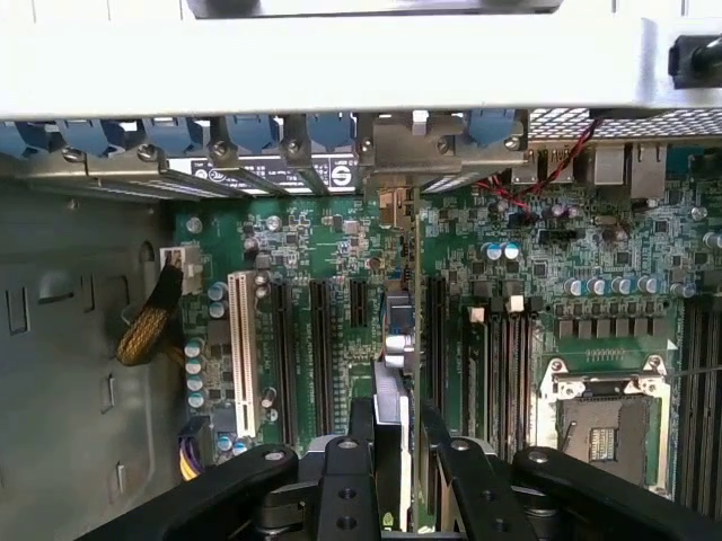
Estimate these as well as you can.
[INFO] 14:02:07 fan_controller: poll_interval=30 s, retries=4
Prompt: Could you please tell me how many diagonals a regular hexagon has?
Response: A regular hexagon has nine diagonals.

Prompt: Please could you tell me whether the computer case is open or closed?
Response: It is open.

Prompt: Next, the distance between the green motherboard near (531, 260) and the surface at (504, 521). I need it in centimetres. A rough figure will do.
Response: 18

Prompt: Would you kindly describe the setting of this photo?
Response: It shows the inside of a metal computer case, with electronic parts mounted in it.

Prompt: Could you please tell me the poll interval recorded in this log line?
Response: The poll interval is 30 s.

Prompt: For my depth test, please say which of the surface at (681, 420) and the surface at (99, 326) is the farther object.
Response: surface at (681, 420)

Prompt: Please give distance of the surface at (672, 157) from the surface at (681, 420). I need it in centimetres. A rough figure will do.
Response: 15

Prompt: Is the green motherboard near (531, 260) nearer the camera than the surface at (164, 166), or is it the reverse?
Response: surface at (164, 166)

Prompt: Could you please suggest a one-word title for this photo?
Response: Hardware

